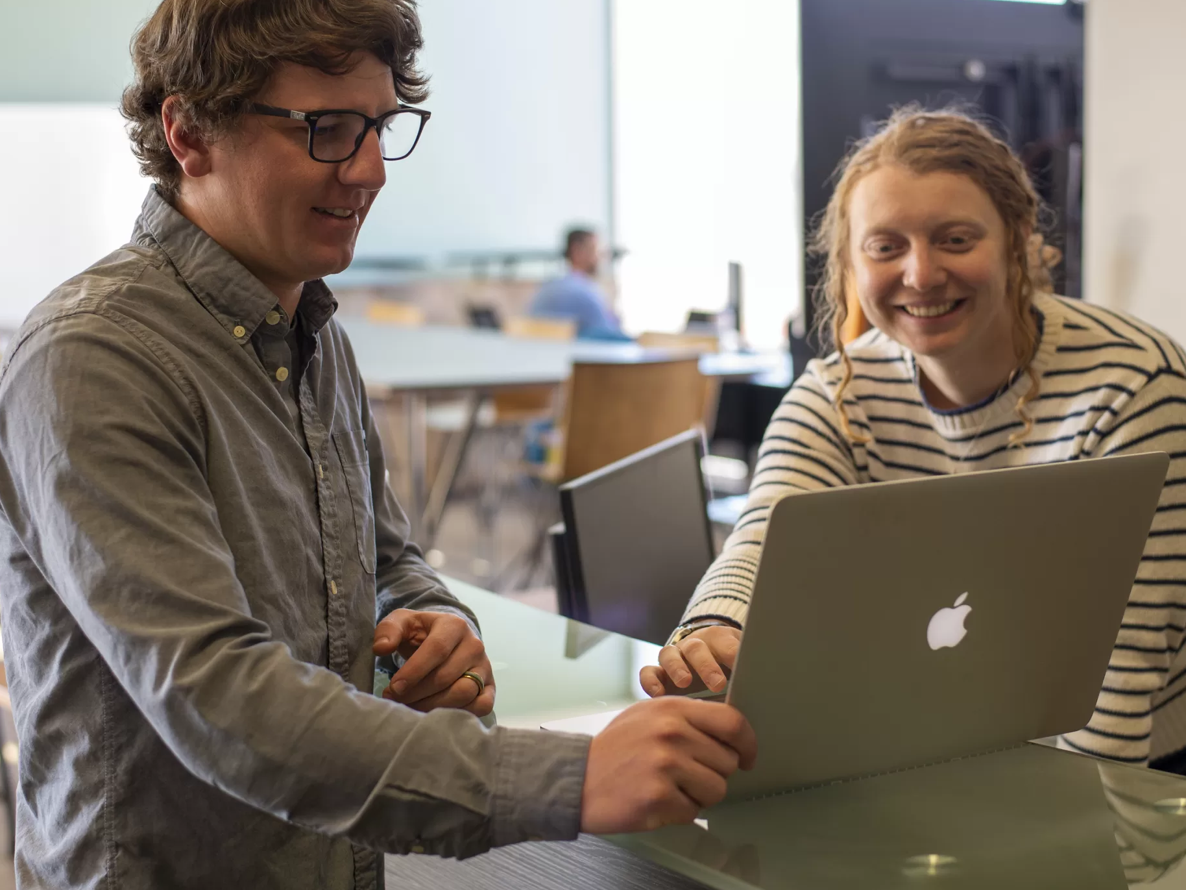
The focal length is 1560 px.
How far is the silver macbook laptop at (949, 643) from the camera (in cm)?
111.7
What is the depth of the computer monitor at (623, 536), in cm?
202.0
